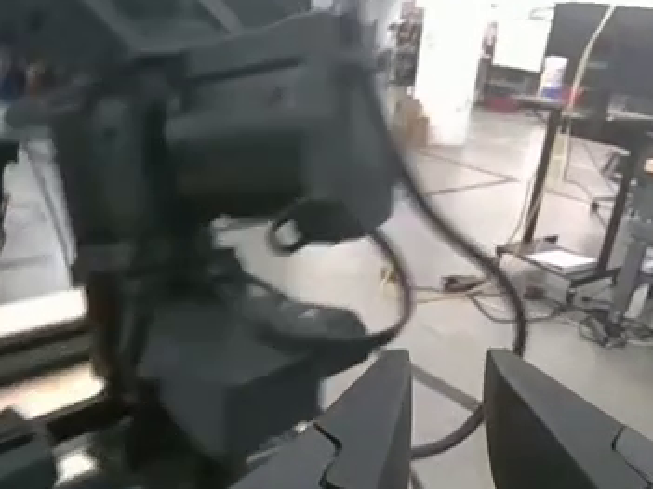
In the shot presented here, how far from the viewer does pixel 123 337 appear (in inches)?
9.48

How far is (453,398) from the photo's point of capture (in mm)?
2062

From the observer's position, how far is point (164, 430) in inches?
9.50

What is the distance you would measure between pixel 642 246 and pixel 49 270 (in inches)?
103.28

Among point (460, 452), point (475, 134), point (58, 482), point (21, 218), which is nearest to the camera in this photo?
point (58, 482)

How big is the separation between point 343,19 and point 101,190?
0.351 ft

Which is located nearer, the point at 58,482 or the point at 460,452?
the point at 58,482

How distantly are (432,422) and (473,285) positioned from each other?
1129 mm

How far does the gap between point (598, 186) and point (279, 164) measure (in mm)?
4212

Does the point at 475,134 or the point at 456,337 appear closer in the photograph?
the point at 456,337

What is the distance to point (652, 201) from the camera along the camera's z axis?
255.6 cm

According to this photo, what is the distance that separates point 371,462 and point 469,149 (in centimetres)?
509.9

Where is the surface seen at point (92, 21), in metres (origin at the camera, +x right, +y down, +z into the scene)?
(-0.076, -0.073, 0.209)

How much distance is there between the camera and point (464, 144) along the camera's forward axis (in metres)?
4.900

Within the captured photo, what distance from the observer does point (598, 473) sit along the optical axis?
0.060 m

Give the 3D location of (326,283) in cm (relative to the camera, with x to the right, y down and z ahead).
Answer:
(0.8, 18.7, 287.8)

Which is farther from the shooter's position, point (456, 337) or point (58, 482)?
point (456, 337)

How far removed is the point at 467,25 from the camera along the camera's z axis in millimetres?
4457

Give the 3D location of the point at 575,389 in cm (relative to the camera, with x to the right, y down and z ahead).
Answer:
(93.0, 54.0, 214.9)

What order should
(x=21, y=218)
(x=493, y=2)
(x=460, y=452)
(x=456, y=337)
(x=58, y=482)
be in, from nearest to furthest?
(x=58, y=482)
(x=460, y=452)
(x=456, y=337)
(x=21, y=218)
(x=493, y=2)

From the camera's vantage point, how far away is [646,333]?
2.517 m

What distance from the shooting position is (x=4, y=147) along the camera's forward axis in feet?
3.747

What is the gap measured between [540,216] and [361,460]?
12.307 feet
